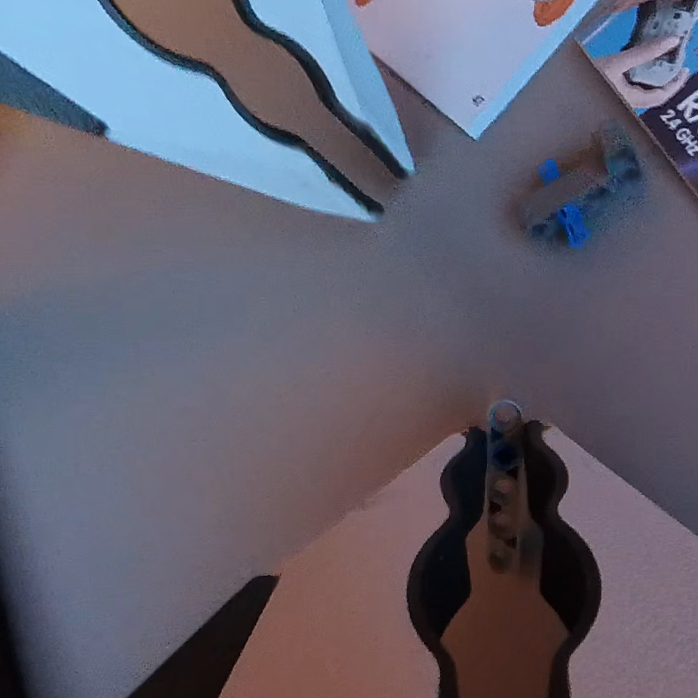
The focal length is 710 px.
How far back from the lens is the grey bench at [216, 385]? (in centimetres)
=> ~24.5 centimetres
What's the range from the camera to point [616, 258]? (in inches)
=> ~6.6 inches
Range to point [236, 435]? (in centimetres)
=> ~23.0 centimetres
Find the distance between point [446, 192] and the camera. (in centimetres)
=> ~21.1 centimetres
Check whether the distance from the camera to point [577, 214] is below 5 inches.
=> nope
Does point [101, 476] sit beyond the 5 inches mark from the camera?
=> yep
